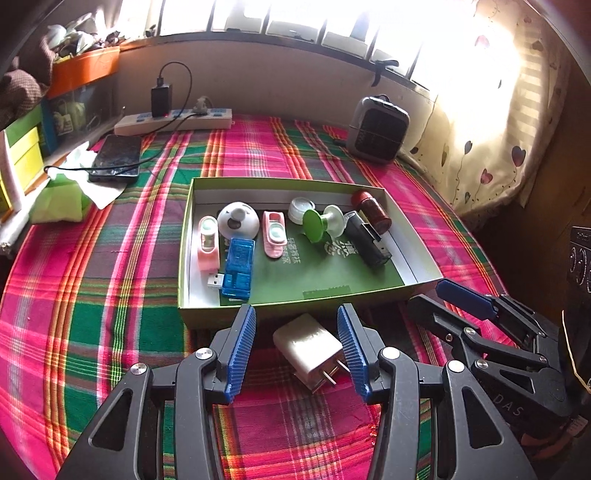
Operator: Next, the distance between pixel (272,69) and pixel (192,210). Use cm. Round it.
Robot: 46 cm.
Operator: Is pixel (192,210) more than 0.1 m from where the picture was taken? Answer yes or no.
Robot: Yes.
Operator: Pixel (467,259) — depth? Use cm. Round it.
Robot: 30 cm.
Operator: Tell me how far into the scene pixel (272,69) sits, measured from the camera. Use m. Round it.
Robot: 0.43 m.
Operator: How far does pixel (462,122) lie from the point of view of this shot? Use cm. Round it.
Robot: 44 cm.
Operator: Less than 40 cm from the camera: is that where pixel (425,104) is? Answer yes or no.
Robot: No.
